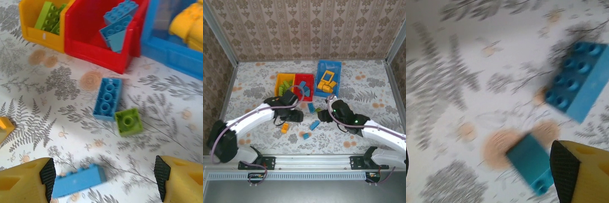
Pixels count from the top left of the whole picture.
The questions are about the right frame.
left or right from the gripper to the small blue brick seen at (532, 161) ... Right.
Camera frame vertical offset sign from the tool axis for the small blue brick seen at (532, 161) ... Down.
